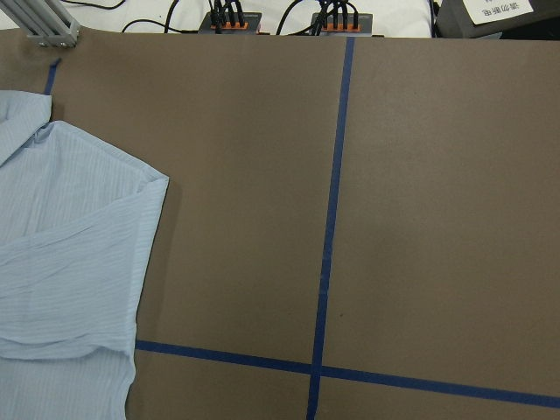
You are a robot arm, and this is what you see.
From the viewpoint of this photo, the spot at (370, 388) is 402 millimetres away.
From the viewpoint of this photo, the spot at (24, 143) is 523 millimetres away.
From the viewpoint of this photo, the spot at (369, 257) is 437 millimetres away.
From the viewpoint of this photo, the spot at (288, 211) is 463 millimetres away.
